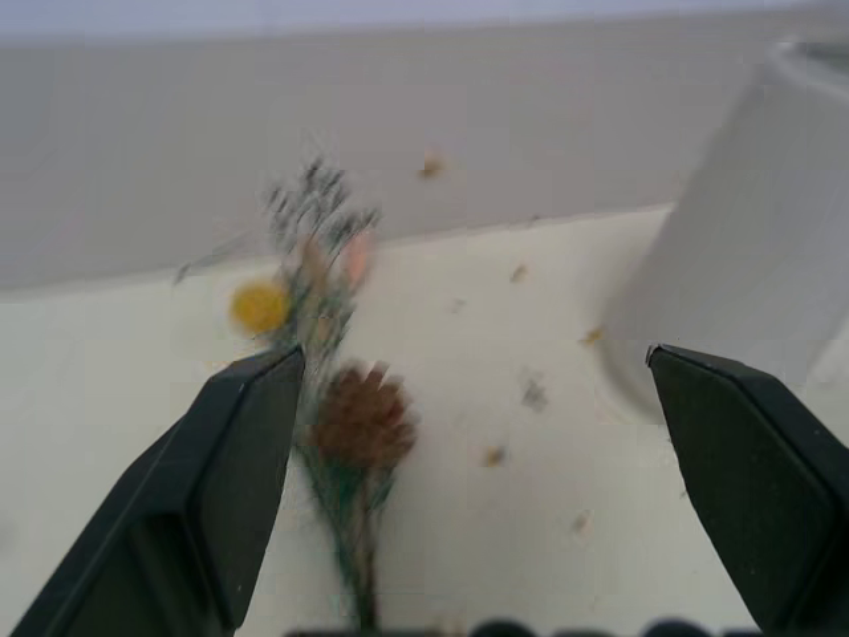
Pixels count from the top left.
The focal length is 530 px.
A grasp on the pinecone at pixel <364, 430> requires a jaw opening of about 40 mm.
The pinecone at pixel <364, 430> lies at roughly 206 mm from the camera.
